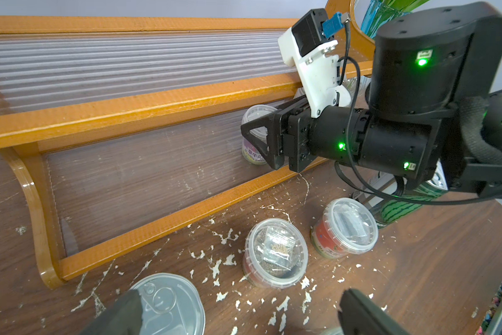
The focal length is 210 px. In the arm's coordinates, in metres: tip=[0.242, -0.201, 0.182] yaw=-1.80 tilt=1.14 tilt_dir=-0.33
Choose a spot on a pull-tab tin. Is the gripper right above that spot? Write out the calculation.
Pull-tab tin: pixel (170, 317)
Going straight down, the gripper lands at: (203, 331)
Error right in the image ≈ -0.035 m
Error up in the image ≈ 0.005 m
Image right, in the arm's axes = (cos(yaw), sin(yaw)) = (cos(-1.80), sin(-1.80)) = (-0.227, -0.974)
Image up, in the arm's axes = (-sin(yaw), cos(yaw)) = (0.974, -0.227)
Move = error right · image right + error up · image up = -0.035 · (-0.227, -0.974) + 0.005 · (0.974, -0.227) = (0.013, 0.033) m
Goal = tip + move = (0.242, -0.201) + (0.013, 0.033) = (0.255, -0.168) m
Length of the move = √(0.013² + 0.033²) = 0.035 m
Lined up (within 0.02 m)? 0.035 ≥ 0.02, so no
